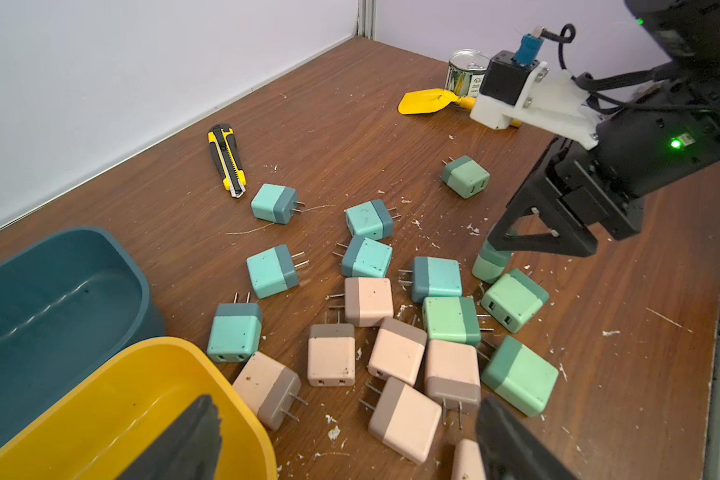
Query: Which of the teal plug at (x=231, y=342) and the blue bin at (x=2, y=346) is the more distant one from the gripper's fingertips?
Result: The blue bin
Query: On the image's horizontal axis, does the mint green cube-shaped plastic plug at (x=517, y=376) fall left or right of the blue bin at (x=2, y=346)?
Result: Right
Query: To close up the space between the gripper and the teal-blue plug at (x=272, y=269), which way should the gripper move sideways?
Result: Left
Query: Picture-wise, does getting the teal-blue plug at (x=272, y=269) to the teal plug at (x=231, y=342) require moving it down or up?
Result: Down
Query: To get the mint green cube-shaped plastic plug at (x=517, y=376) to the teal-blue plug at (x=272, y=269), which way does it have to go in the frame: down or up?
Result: Up
